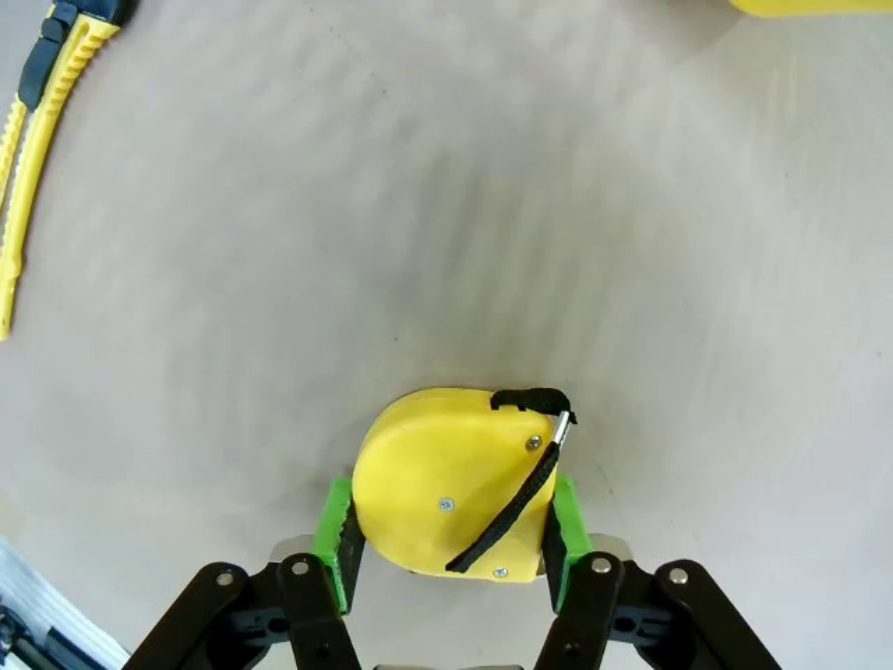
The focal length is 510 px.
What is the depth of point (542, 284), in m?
0.136
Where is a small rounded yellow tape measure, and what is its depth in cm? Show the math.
Location: (444, 459)
Edges: (355, 473), (552, 491)
Apparent size = sqrt((552 - 355)^2 + (491 - 473)^2) = 198 px
Actual size ≈ 5.1 cm
Distance = focal length * actual size / apparent size = 510 * 5.1 / 198 = 13.1 cm
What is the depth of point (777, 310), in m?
0.134
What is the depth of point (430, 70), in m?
0.118
